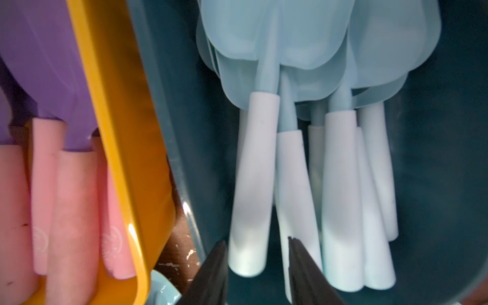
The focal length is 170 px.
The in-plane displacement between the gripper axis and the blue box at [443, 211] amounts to 13.6 centimeters to the right and 0.1 centimeters up.
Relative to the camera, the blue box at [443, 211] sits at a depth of 11.9 centimeters.
